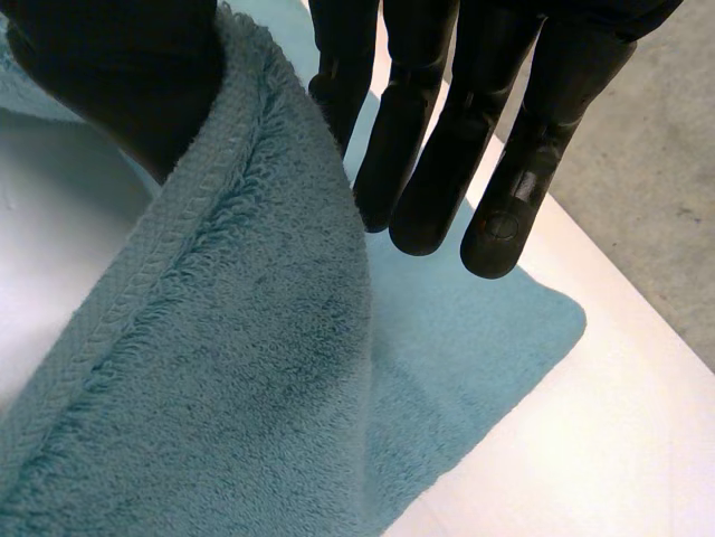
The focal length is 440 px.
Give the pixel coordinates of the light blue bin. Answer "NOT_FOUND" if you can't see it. NOT_FOUND
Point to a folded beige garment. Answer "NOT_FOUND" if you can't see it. NOT_FOUND
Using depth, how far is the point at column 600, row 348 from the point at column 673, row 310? 276 mm
